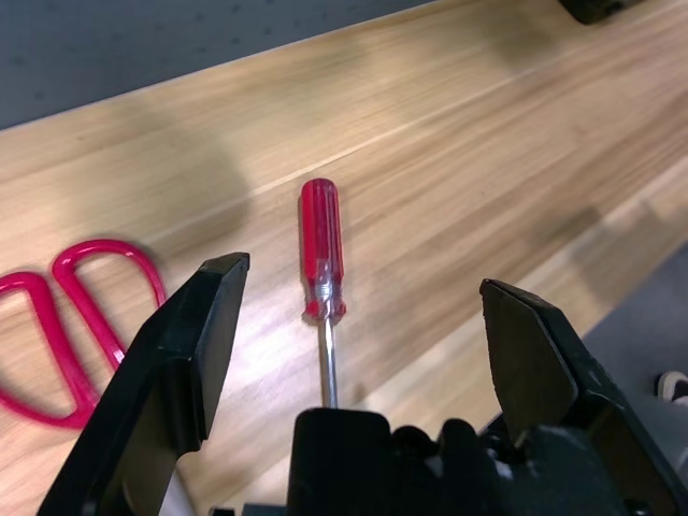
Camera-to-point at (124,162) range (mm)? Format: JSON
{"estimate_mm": 260}
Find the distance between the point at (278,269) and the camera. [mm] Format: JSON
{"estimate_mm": 248}
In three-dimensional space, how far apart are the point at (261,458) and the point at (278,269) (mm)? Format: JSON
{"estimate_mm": 101}
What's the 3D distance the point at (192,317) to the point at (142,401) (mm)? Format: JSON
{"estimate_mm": 22}
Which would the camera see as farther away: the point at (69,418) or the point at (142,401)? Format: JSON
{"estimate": "point at (69,418)"}
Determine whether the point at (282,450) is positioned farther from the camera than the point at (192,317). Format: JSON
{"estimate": true}
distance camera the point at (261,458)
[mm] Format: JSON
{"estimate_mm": 207}
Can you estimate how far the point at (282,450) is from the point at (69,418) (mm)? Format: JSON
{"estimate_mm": 101}
